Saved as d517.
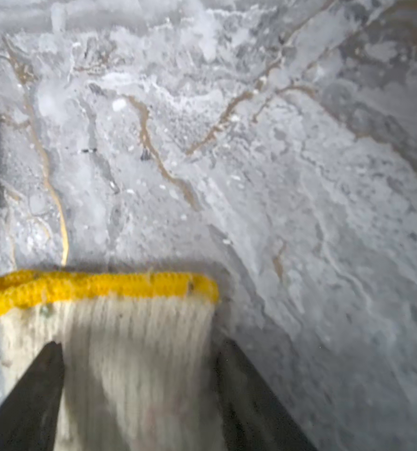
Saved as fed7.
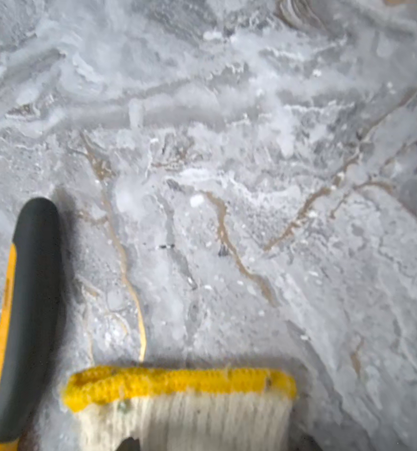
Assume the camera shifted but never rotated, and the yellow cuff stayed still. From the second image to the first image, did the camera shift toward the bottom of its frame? yes
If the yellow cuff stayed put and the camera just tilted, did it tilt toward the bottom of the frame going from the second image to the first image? yes
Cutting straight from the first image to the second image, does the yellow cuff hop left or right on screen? right
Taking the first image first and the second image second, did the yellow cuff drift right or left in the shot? right
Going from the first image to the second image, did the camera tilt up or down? up
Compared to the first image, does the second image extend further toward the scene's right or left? left
